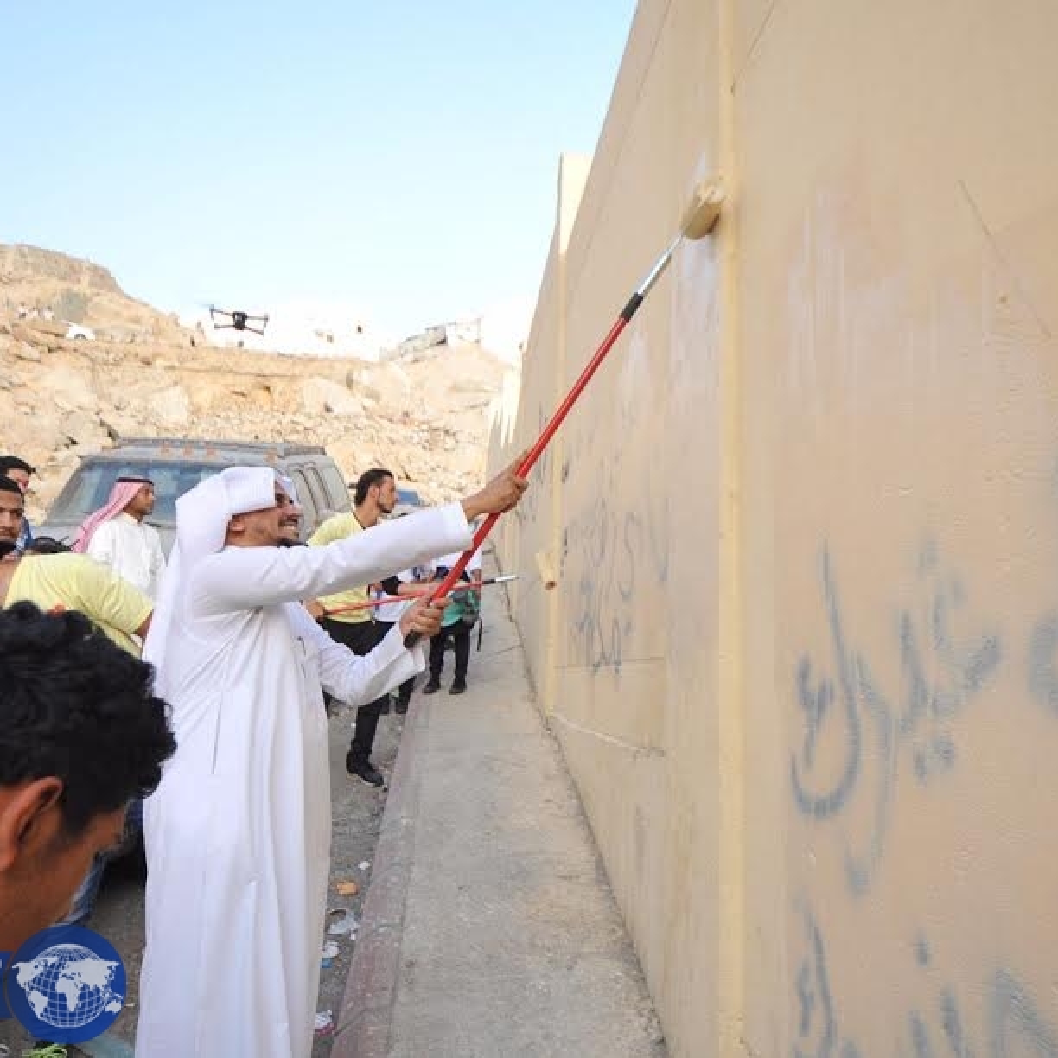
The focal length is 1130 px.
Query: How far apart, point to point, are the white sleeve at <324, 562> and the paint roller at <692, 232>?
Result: ~134.4cm
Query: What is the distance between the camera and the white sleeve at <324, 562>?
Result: 291.4cm or so.
